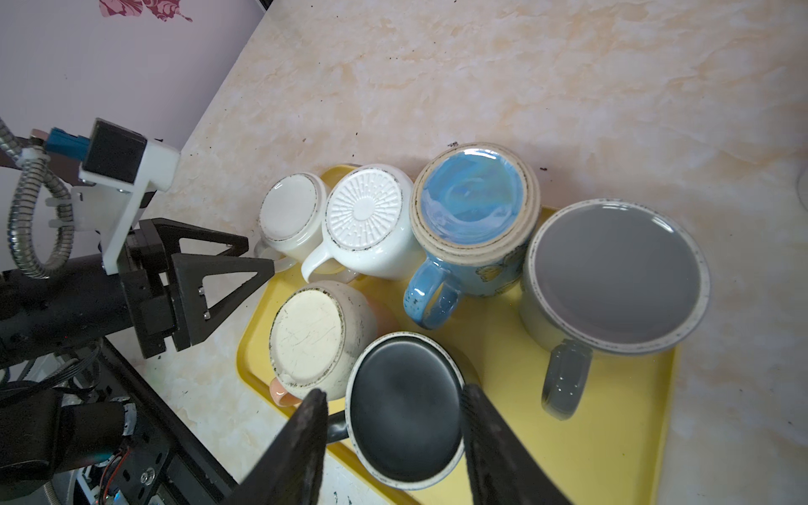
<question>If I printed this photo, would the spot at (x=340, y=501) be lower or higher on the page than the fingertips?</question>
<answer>lower</answer>
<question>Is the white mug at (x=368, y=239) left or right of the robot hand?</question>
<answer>left</answer>
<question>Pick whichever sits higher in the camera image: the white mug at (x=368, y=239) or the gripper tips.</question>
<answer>the white mug at (x=368, y=239)</answer>
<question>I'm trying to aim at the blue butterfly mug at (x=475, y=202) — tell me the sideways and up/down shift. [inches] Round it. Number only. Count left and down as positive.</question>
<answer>[-2, -1]</answer>
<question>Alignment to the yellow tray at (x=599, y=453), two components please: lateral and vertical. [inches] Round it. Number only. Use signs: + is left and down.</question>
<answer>[-6, 5]</answer>
